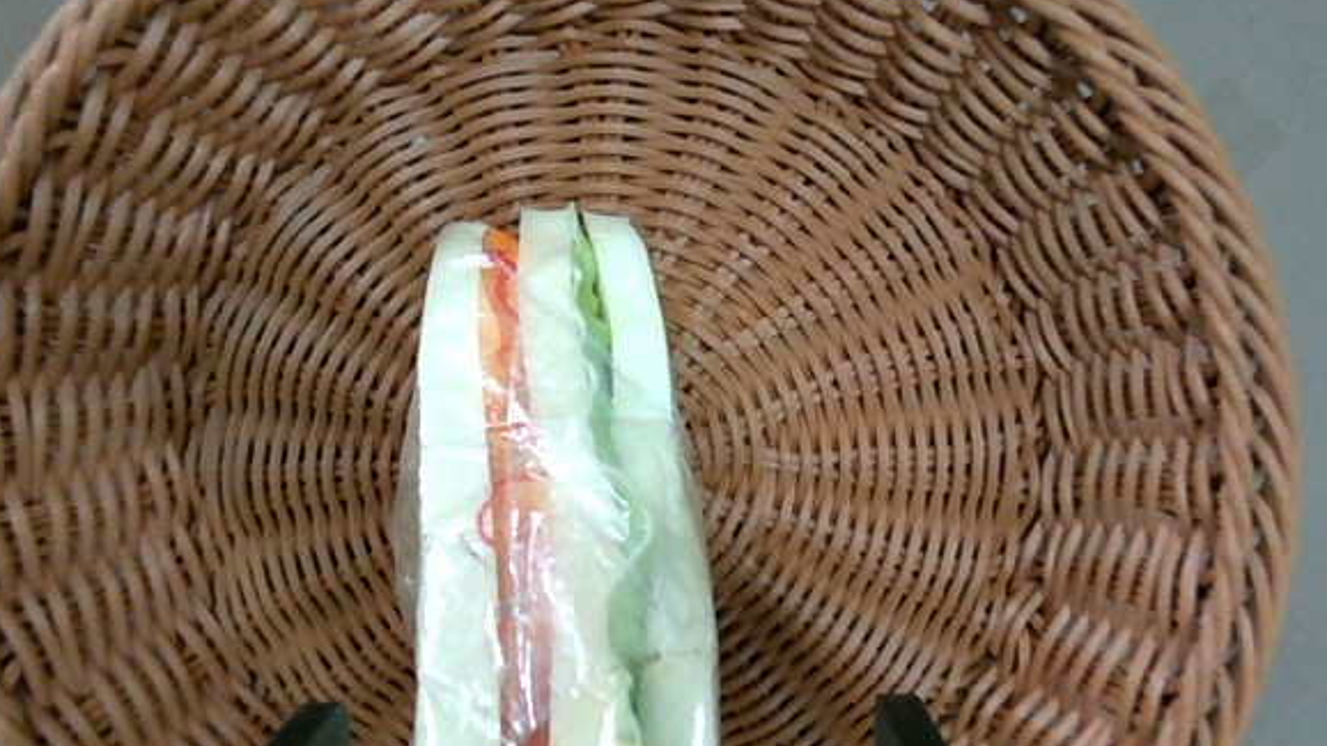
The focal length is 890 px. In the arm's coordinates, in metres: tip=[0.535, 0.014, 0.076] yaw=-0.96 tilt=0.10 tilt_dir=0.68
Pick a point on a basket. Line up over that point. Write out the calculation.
Basket: pixel (1031, 283)
Spot straight below the gripper: (606, 670)
Offset right in the picture ≈ 0.102 m
Offset up in the picture ≈ 0.073 m
Picture right, in the arm's axes = (cos(yaw), sin(yaw)) = (cos(-0.96), sin(-0.96)) = (0.574, -0.819)
Picture up, in the arm's axes = (-sin(yaw), cos(yaw)) = (0.819, 0.574)
Move = offset right × picture right + offset up × picture up = 0.102 × (0.574, -0.819) + 0.073 × (0.819, 0.574) = (0.118, -0.042) m
New position = tip + move = (0.535, 0.014) + (0.118, -0.042) = (0.653, -0.028) m
Distance to move = √(0.118² + (-0.042)²) = 0.125 m
Lined up before moving (within 0.02 m)? 0.125 ≥ 0.02, so no
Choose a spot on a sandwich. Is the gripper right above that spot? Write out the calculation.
Sandwich: pixel (563, 625)
Spot straight below the gripper: (606, 670)
Offset right in the picture ≈ -0.004 m
Offset up in the picture ≈ 0.016 m
Picture right, in the arm's axes = (cos(yaw), sin(yaw)) = (cos(-0.96), sin(-0.96)) = (0.574, -0.819)
Picture up, in the arm's axes = (-sin(yaw), cos(yaw)) = (0.819, 0.574)
Move = offset right × picture right + offset up × picture up = -0.004 × (0.574, -0.819) + 0.016 × (0.819, 0.574) = (0.011, 0.012) m
New position = tip + move = (0.535, 0.014) + (0.011, 0.012) = (0.546, 0.026) m
Distance to move = √(0.011² + 0.012²) = 0.016 m
Lined up (within 0.02 m)? 0.016 < 0.02, so yes
